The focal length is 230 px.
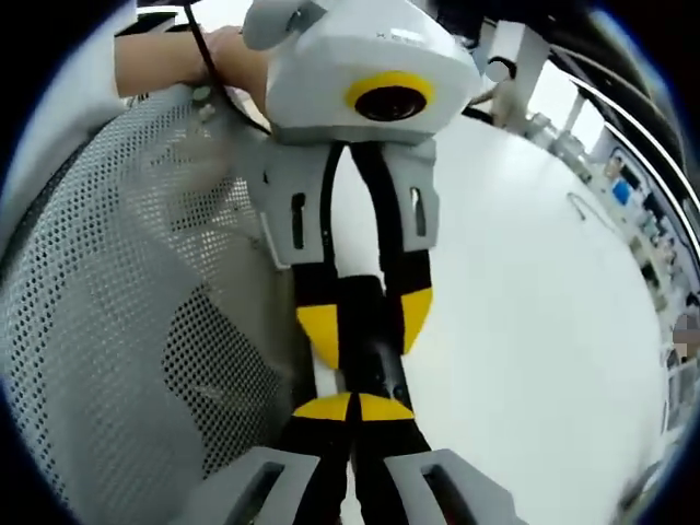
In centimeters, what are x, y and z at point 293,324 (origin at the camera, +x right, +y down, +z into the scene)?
(-4.4, 3.4, 17.1)

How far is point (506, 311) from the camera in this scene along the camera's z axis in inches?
7.05

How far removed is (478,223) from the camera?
238 millimetres

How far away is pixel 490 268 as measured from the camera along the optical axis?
0.203 metres

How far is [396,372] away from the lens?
0.131 metres

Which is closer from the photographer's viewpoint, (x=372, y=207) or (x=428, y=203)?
(x=428, y=203)

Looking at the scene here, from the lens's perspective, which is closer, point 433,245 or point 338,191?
point 433,245

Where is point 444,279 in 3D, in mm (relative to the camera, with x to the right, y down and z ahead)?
(82, 0, 191)

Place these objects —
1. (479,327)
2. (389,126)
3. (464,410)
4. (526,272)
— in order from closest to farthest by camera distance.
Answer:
(389,126)
(464,410)
(479,327)
(526,272)

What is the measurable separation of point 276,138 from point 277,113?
2.4 centimetres

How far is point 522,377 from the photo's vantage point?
14.5cm

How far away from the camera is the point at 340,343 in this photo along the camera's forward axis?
0.131 metres

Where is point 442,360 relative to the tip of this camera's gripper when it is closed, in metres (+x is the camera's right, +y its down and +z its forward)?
(0.056, 0.004, 0.025)

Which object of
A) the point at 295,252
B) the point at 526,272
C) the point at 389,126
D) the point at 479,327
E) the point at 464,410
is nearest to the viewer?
the point at 389,126

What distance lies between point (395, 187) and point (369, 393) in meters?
0.113

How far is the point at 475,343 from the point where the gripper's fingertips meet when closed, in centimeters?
9.4

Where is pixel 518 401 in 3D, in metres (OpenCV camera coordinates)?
(0.139, 0.102, 0.134)

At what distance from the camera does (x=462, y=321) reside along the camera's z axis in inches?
6.72

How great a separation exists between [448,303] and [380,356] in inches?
3.20

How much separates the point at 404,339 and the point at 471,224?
17.7 cm

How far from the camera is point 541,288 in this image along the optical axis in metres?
0.198

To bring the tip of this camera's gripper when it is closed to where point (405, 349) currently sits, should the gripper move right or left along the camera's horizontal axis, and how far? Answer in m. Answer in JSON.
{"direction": "right", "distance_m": 0.023}

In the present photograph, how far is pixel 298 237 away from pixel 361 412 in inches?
3.27

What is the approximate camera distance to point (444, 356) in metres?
0.155

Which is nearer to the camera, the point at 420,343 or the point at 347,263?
the point at 420,343

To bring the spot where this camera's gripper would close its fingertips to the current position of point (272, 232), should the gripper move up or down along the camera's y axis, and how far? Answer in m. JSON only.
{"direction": "up", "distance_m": 0.077}
